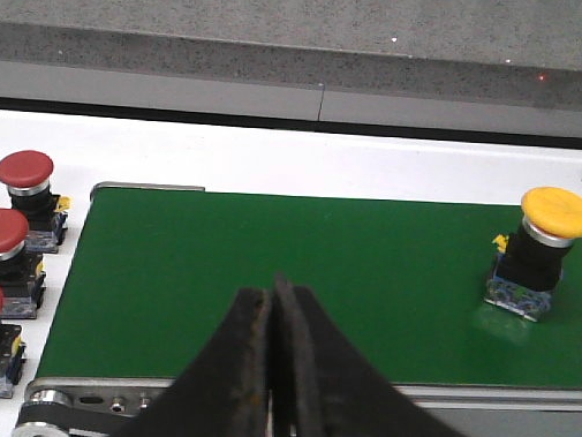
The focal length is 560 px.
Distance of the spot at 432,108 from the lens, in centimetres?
roughly 58.6 centimeters

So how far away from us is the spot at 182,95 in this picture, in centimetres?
roughly 56.6 centimeters

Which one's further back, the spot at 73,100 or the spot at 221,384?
the spot at 73,100

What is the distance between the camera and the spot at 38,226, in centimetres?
roughly 42.2 centimeters

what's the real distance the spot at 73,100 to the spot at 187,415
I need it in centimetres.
roughly 56.4 centimeters

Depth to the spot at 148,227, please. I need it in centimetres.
roughly 37.3 centimeters

